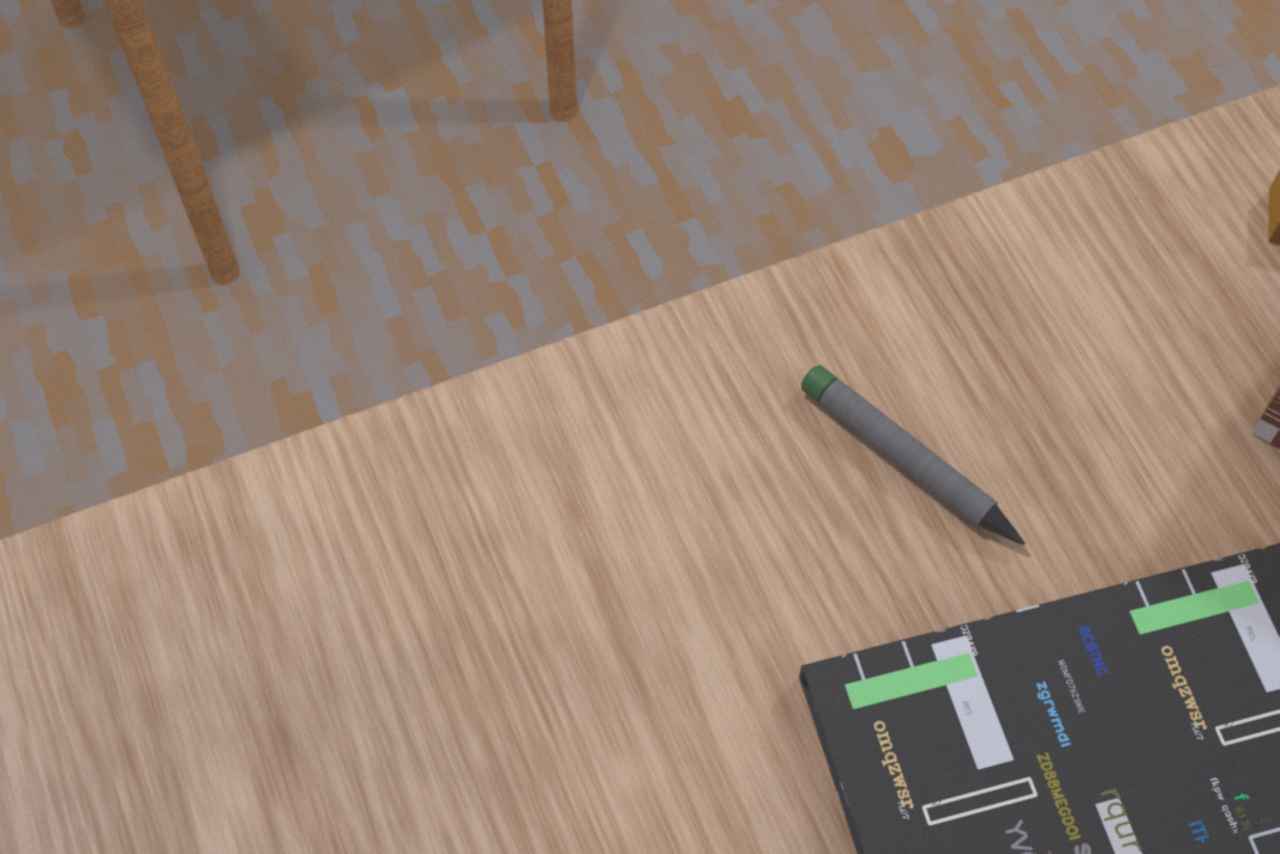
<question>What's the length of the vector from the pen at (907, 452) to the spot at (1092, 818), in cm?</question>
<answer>12.4</answer>
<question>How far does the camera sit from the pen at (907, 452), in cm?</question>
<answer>54.1</answer>
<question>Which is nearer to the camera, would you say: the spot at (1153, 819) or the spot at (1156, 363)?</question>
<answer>spot at (1153, 819)</answer>
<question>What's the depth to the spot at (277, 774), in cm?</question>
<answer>50.1</answer>
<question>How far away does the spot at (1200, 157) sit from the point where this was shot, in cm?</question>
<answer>60.8</answer>
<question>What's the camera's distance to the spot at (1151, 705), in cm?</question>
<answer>50.0</answer>
